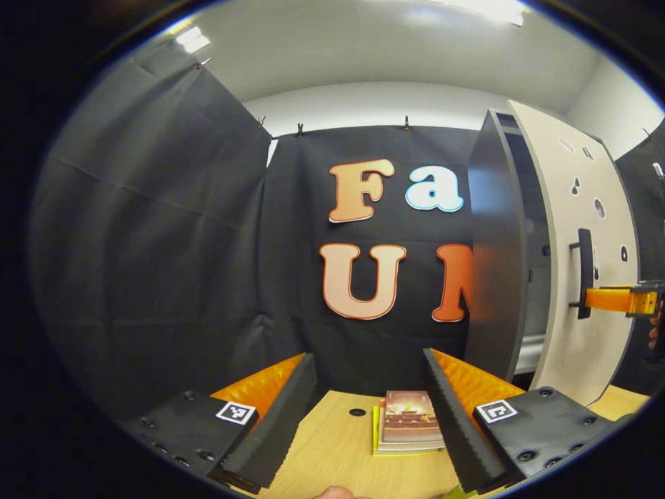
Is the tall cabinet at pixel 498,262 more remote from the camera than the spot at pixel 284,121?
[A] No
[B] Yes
A
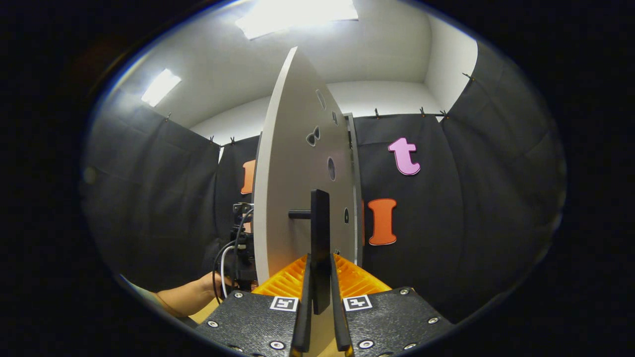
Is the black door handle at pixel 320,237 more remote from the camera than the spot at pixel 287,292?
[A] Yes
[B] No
A
